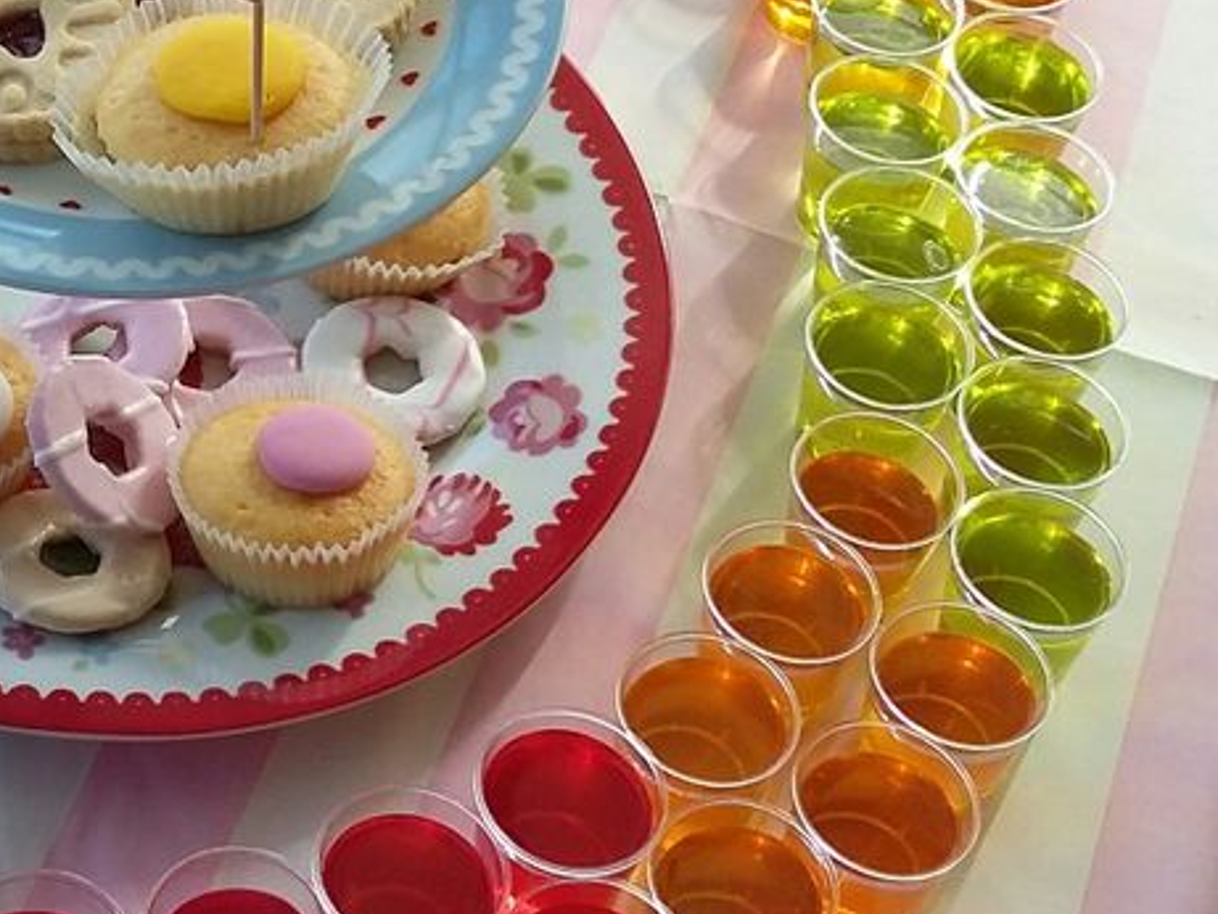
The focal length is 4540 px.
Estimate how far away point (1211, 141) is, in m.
1.172
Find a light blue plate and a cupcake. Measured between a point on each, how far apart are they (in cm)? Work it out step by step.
Light blue plate: at (51, 199), depth ≈ 95.3 cm
Cupcake: at (207, 109), depth ≈ 92.8 cm
Gap in the image plane ≈ 3.8 cm
Depth gap = 95.3 − 92.8 = 2.5 cm
Distance = √(gap in the image plane² + depth gap²) = √(3.8² + 2.5²) = 4.5 cm
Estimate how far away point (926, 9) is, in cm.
114.8
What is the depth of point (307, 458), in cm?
100.3
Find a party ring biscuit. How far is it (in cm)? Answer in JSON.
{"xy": [1, 40], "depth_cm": 100.2}
